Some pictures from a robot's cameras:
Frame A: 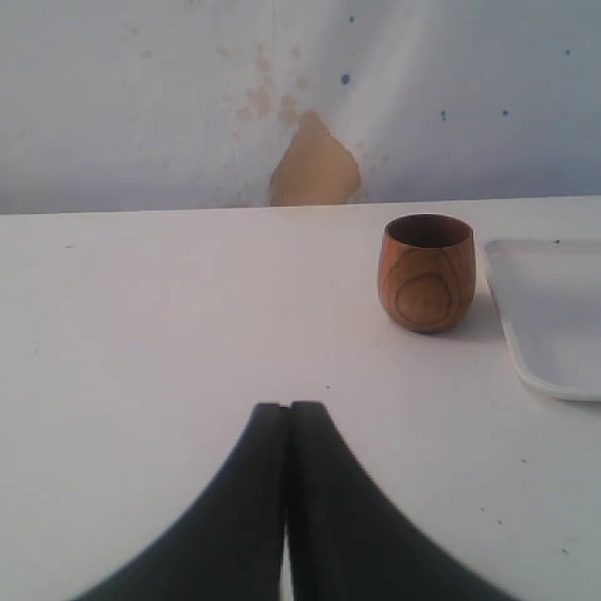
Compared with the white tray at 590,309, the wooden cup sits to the left in the photo.
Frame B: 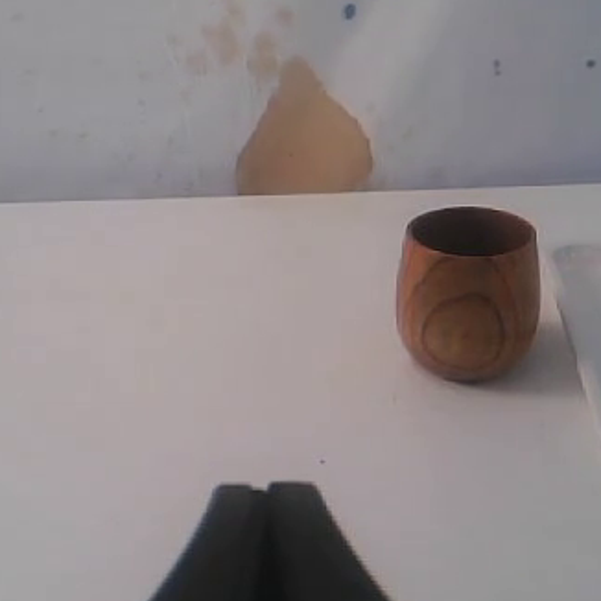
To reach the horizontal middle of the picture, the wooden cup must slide left.
